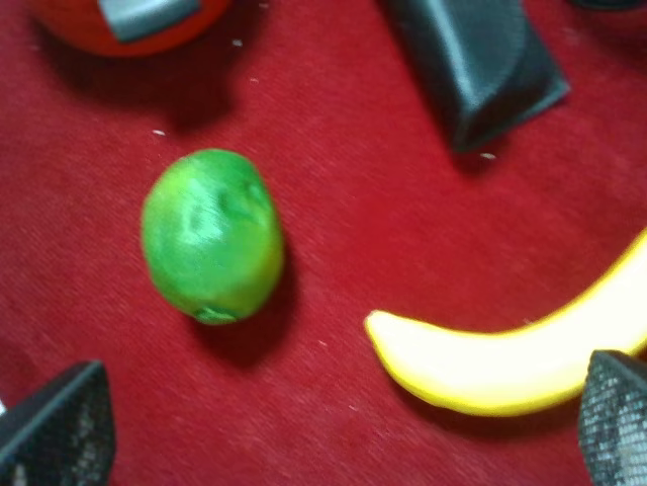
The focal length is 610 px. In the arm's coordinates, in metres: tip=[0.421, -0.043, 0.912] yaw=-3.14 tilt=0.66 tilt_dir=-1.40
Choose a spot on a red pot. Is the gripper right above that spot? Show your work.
Red pot: at (104, 27)
Where the gripper would land: (366, 400)
Offset right in the image ≈ -0.131 m
Offset up in the image ≈ 0.186 m
Image right, in the arm's axes = (cos(yaw), sin(yaw)) = (cos(-3.14), sin(-3.14)) = (-1.000, -0.002)
Image up, in the arm's axes = (-sin(yaw), cos(yaw)) = (0.002, -1.000)
Move = offset right × image right + offset up × image up = -0.131 × (-1.000, -0.002) + 0.186 × (0.002, -1.000) = (0.131, -0.186) m
New position = tip + move = (0.421, -0.043) + (0.131, -0.186) = (0.552, -0.229) m
Length of the move = √(0.131² + (-0.186)²) = 0.228 m
Lined up (within 0.02 m)? 0.228 ≥ 0.02, so no
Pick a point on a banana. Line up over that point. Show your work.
Banana: at (524, 370)
Where the gripper would land: (366, 400)
Offset right in the image ≈ 0.068 m
Offset up in the image ≈ 0.012 m
Image right, in the arm's axes = (cos(yaw), sin(yaw)) = (cos(-3.14), sin(-3.14)) = (-1.000, -0.002)
Image up, in the arm's axes = (-sin(yaw), cos(yaw)) = (0.002, -1.000)
Move = offset right × image right + offset up × image up = 0.068 × (-1.000, -0.002) + 0.012 × (0.002, -1.000) = (-0.068, -0.012) m
New position = tip + move = (0.421, -0.043) + (-0.068, -0.012) = (0.353, -0.055) m
Length of the move = √((-0.068)² + (-0.012)²) = 0.069 m
Already lined up (within 0.02 m)? 0.069 ≥ 0.02, so no
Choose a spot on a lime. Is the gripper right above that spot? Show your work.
Lime: at (212, 235)
Where the gripper would land: (366, 400)
Offset right in the image ≈ -0.062 m
Offset up in the image ≈ 0.067 m
Image right, in the arm's axes = (cos(yaw), sin(yaw)) = (cos(-3.14), sin(-3.14)) = (-1.000, -0.002)
Image up, in the arm's axes = (-sin(yaw), cos(yaw)) = (0.002, -1.000)
Move = offset right × image right + offset up × image up = -0.062 × (-1.000, -0.002) + 0.067 × (0.002, -1.000) = (0.062, -0.067) m
New position = tip + move = (0.421, -0.043) + (0.062, -0.067) = (0.483, -0.110) m
Length of the move = √(0.062² + (-0.067)²) = 0.091 m
Lined up (within 0.02 m)? 0.091 ≥ 0.02, so no
